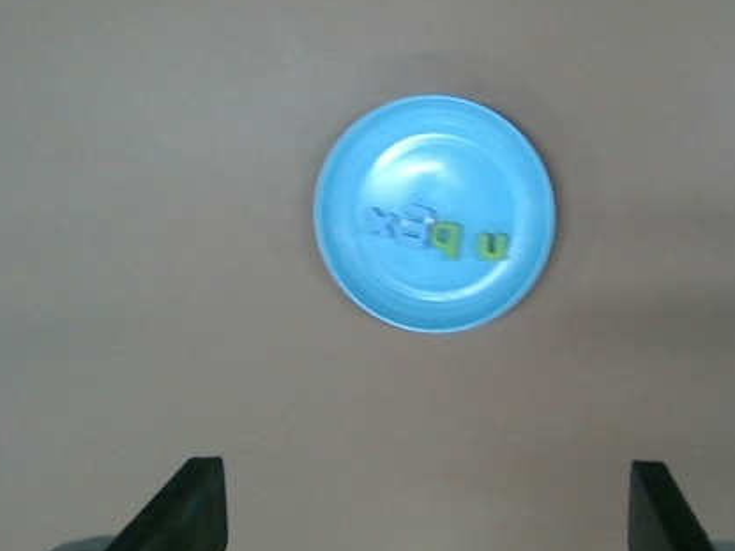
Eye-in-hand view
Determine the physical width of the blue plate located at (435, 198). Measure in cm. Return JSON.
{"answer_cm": 20.0}
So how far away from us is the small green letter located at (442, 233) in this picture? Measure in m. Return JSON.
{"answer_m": 0.594}
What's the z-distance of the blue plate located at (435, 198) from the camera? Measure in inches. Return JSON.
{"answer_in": 23.3}
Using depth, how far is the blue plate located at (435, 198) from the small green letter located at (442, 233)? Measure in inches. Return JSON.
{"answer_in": 1.2}
